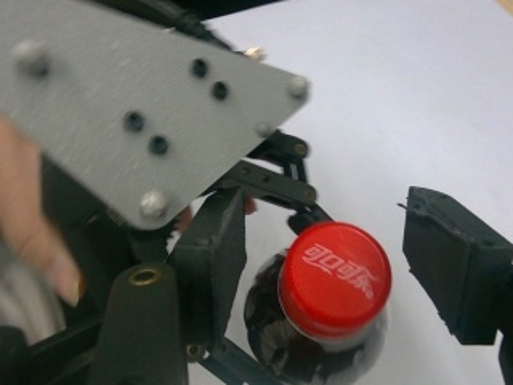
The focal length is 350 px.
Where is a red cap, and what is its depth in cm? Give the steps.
Position in the image: (335, 276)
Opposite edges: (287, 258), (382, 305)
Apparent size = sqrt((382 - 287)^2 + (305 - 258)^2) = 106 px
Physical size ≈ 2.5 cm
Distance from the camera = focal length * physical size / apparent size = 350 * 2.5 / 106 = 8.3 cm
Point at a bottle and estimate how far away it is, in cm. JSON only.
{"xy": [315, 313], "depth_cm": 8.0}
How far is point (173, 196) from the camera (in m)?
0.07
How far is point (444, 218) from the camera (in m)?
0.10
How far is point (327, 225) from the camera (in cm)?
8.9
